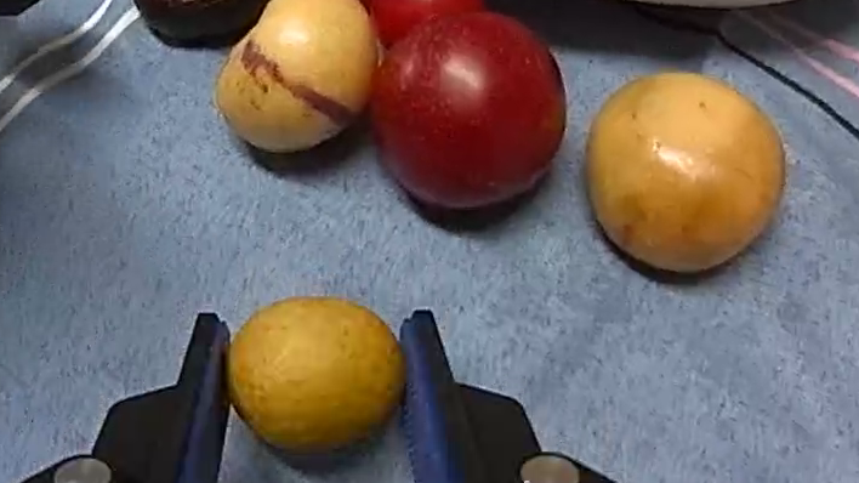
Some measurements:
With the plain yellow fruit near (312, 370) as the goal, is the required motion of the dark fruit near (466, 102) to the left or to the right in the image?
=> Left.
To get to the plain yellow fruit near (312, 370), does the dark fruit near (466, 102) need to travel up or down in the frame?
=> Down.
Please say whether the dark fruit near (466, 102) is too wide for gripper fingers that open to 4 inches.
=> No.
